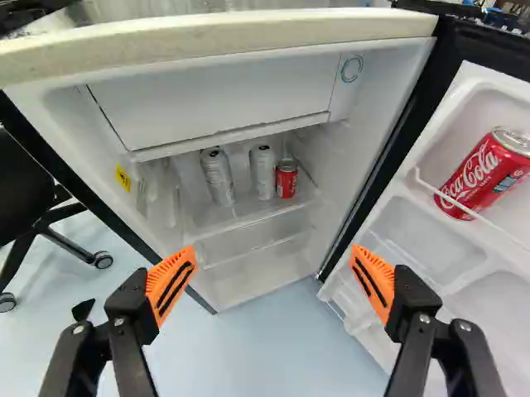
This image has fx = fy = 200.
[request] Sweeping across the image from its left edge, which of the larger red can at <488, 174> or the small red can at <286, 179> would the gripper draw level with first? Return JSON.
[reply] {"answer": "the small red can"}
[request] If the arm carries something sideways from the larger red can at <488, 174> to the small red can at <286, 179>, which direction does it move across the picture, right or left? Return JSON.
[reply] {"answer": "left"}
